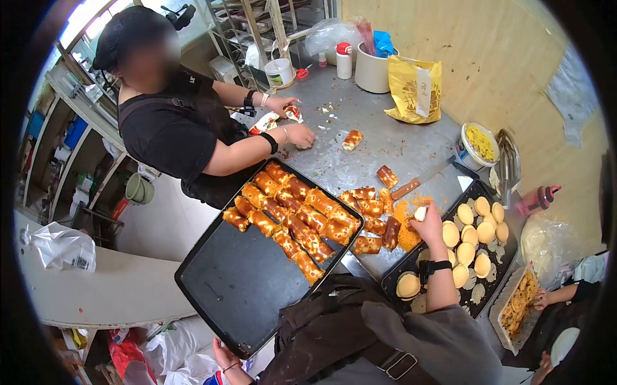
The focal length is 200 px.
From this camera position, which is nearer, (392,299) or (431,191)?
(392,299)

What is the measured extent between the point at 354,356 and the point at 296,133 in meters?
0.615

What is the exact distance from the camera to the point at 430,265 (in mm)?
416

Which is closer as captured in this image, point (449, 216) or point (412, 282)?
point (412, 282)

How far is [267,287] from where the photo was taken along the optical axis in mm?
543

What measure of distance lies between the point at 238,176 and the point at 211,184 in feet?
0.332

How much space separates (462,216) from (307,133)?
2.086 feet

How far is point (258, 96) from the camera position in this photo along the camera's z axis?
670mm

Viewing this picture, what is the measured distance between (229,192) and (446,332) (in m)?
0.746

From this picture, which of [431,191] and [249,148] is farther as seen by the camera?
[431,191]

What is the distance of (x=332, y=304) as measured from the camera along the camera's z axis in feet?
1.291

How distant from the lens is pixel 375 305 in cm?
32.0

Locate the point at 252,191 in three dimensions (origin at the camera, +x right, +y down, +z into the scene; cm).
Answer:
(-20.3, -2.2, 62.9)

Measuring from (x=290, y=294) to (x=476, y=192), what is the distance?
787 mm

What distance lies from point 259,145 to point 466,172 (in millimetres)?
797

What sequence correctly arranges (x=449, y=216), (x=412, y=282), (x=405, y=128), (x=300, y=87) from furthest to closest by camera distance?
(x=300, y=87) → (x=405, y=128) → (x=449, y=216) → (x=412, y=282)

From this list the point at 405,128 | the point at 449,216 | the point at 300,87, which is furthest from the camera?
the point at 300,87

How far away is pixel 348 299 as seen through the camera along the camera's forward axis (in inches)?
15.94

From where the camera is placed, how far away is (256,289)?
0.543 m

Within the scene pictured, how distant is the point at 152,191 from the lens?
156.9 centimetres

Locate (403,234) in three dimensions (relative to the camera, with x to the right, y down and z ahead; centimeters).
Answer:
(27.7, 11.3, 56.3)

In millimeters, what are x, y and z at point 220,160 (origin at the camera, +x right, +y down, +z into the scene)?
(-247, -102, 479)

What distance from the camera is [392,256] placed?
1.878ft
